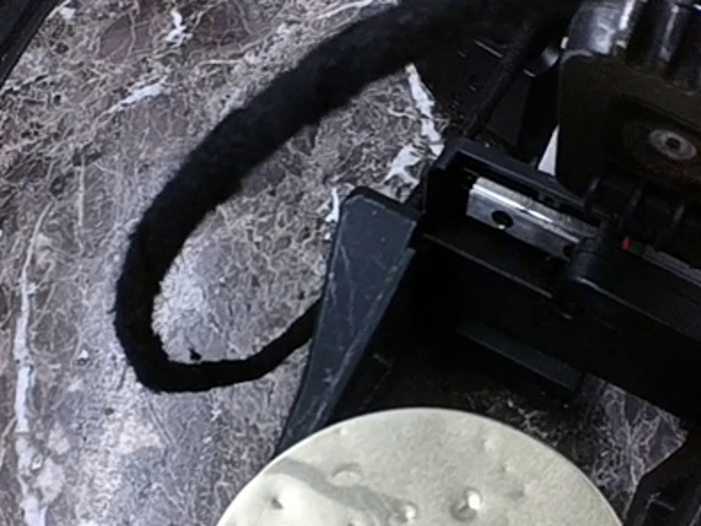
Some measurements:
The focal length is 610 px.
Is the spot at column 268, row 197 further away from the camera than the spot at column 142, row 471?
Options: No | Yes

Yes

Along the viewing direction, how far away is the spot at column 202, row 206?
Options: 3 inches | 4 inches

3 inches

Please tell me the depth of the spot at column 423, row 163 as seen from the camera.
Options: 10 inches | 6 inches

10 inches

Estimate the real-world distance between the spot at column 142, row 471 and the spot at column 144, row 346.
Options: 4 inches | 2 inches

4 inches

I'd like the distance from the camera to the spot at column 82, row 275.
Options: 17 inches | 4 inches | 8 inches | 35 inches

8 inches

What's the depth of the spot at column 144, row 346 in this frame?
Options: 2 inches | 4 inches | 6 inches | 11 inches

4 inches

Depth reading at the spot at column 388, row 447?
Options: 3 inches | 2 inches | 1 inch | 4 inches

4 inches

